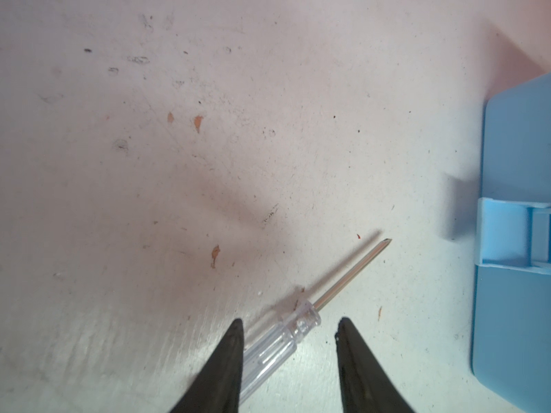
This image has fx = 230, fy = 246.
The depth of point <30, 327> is 4in.
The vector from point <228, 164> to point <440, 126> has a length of 7in.
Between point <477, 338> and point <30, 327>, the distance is 12in.
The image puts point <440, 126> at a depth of 7in.
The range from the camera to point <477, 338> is 8in.
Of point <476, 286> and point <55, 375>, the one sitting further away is point <476, 286>.
